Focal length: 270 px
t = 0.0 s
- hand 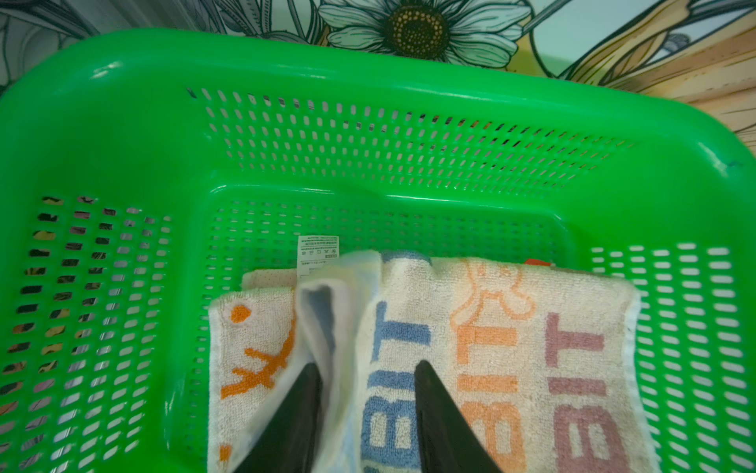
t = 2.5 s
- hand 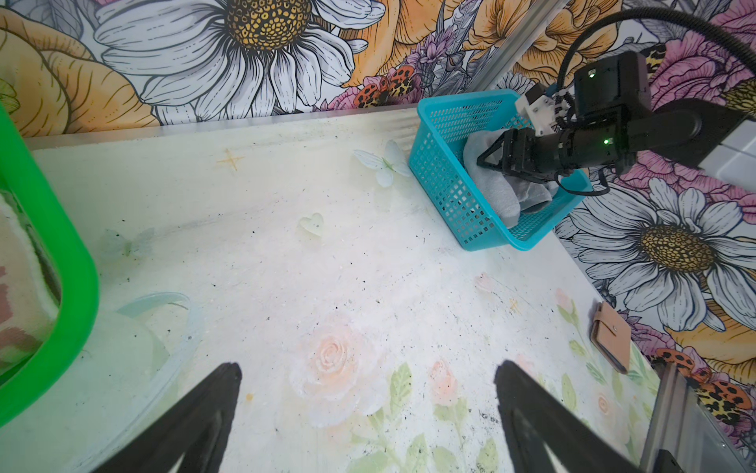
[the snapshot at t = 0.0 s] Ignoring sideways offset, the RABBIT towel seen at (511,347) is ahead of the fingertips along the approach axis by 59 mm.
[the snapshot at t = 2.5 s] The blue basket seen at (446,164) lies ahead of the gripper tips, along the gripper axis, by 337 mm.
